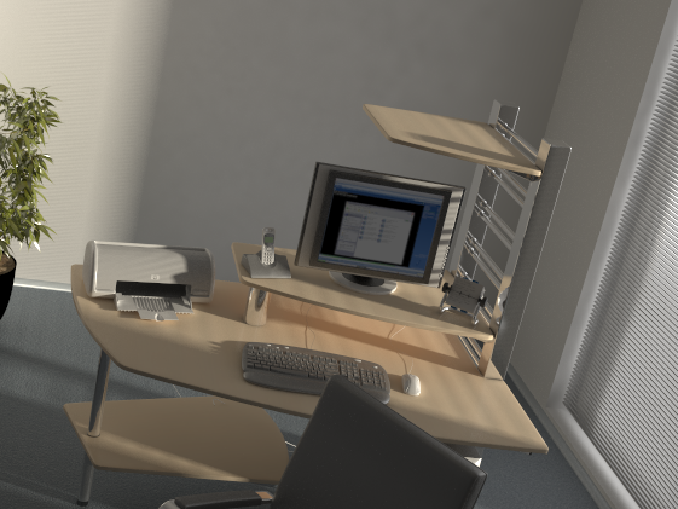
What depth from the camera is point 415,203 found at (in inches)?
143

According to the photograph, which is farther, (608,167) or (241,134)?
(241,134)

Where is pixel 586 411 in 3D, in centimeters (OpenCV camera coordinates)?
(109, 69, 485)

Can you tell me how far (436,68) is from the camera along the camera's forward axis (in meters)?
5.18

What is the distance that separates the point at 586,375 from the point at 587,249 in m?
0.56

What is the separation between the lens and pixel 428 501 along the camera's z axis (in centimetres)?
253

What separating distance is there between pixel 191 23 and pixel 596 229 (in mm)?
2050

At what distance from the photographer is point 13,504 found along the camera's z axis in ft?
12.0

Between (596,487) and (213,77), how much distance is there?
8.12 feet

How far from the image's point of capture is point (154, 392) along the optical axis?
4544mm

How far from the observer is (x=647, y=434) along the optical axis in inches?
172

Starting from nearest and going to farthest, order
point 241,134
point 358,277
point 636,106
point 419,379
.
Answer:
point 419,379 → point 358,277 → point 636,106 → point 241,134

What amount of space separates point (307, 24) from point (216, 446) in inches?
84.3

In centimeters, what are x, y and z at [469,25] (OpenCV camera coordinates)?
(63, -110, 512)

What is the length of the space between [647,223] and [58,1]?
274cm

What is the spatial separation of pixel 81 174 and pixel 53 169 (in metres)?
0.13

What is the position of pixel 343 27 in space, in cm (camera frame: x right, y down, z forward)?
(2, -107, 501)

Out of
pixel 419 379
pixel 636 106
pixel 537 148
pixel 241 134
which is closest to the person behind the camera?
pixel 419 379

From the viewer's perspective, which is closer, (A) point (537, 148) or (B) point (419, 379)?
(B) point (419, 379)

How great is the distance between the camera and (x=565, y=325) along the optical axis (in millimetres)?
5005

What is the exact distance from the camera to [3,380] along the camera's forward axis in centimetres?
437

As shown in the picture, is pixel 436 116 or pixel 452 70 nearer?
pixel 436 116

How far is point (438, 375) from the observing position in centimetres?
361
